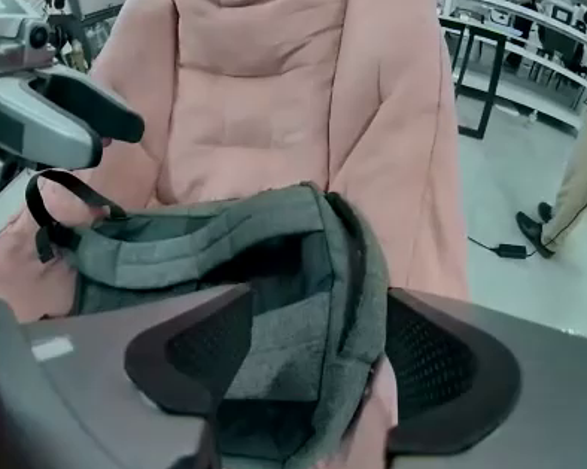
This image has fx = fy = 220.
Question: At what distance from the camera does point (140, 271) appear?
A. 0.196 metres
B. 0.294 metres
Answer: B.

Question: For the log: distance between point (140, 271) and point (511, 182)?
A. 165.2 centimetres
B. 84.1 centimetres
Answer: A.

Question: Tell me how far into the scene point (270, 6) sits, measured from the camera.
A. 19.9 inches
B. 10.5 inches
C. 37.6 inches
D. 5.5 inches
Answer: B.

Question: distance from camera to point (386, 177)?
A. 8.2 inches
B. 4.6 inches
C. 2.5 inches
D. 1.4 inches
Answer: A.

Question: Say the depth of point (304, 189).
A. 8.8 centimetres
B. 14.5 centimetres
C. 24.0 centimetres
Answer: C.

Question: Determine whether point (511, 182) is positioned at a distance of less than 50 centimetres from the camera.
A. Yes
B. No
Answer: B.

